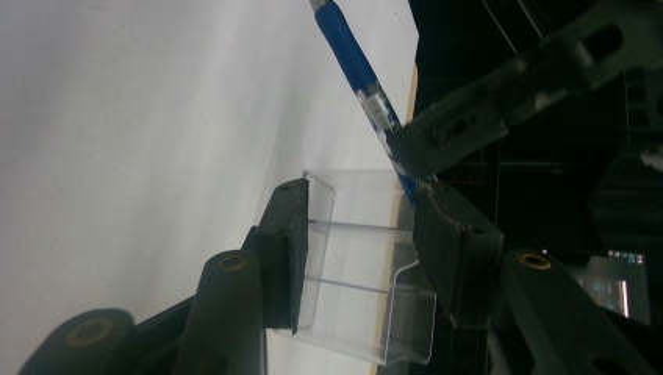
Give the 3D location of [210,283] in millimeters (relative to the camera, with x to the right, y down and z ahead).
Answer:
(-22, 18, 62)

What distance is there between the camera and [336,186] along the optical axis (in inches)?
10.05

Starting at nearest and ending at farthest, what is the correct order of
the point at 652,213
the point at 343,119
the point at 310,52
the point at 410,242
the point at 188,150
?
1. the point at 188,150
2. the point at 410,242
3. the point at 310,52
4. the point at 343,119
5. the point at 652,213

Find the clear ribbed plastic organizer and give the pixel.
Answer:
[351,288]

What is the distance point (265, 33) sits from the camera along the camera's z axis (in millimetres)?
230

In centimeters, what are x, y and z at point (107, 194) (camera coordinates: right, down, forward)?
(-9.5, 0.3, 14.3)

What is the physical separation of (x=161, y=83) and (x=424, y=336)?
9.17 inches

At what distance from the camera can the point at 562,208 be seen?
5.222 ft

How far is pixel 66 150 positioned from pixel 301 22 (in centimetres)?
19.5

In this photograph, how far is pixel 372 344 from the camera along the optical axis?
0.209 meters

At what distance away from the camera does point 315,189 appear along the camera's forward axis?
26.5 cm

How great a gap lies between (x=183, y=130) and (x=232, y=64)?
55mm

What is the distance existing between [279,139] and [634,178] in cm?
211.0

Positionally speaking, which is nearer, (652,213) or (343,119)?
(343,119)

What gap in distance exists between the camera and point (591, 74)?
0.302 ft

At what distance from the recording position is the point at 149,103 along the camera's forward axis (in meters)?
0.158

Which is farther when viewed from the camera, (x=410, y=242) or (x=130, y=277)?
(x=410, y=242)

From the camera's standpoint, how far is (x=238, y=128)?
0.210m
